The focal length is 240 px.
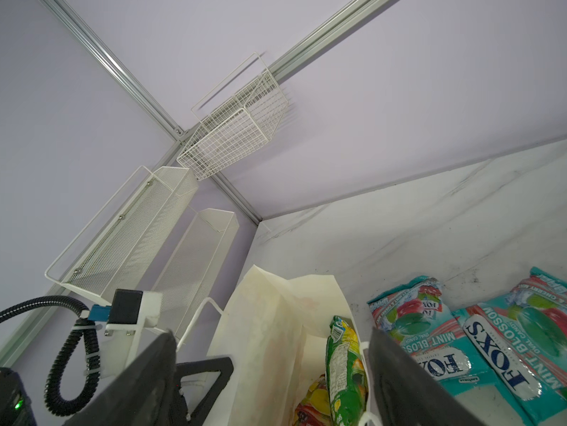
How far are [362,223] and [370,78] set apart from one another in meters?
0.316

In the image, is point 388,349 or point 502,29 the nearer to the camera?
point 388,349

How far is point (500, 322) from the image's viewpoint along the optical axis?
0.342 metres

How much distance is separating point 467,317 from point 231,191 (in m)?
0.726

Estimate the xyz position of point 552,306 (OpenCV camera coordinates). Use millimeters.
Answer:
(332, 108, 321)

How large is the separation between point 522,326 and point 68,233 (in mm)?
799

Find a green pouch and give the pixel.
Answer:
[344, 368]

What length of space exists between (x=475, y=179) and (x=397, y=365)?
0.592 meters

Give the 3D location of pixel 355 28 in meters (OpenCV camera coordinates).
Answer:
(0.133, -0.321, 0.445)

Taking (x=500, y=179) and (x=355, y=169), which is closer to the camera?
(x=500, y=179)

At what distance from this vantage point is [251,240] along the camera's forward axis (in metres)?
0.922

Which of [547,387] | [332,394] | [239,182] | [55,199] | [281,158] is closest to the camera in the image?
[332,394]

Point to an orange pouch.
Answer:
(315, 402)

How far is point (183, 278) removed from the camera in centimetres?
65.6

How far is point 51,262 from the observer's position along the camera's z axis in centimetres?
46.9

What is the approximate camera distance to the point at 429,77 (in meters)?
0.479

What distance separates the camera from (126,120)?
635mm

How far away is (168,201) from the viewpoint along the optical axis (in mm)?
529

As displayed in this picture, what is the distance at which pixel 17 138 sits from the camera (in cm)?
45.9
